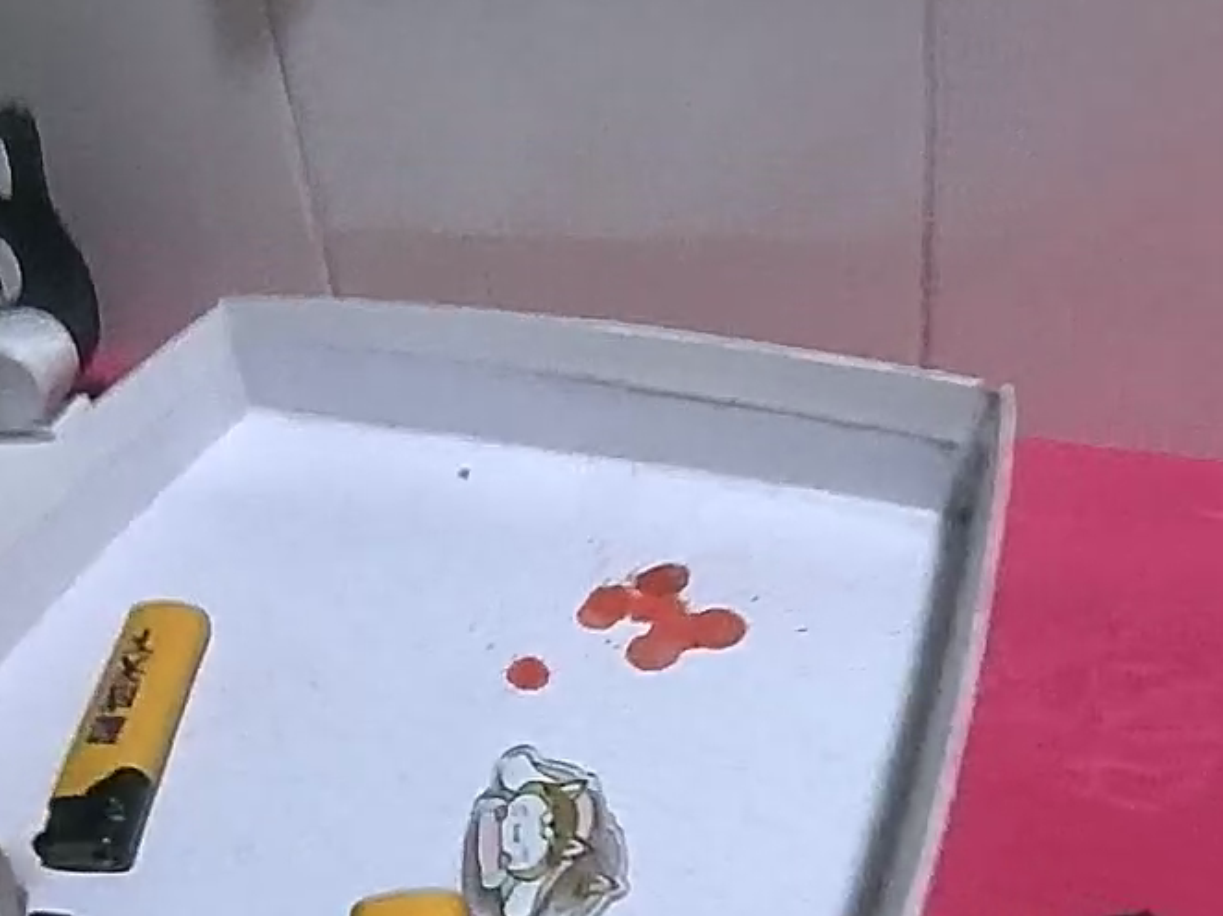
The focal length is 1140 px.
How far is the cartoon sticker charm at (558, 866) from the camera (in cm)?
22.5
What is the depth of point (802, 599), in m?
0.281
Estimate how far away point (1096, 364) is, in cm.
30.5
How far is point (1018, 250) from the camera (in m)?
0.293
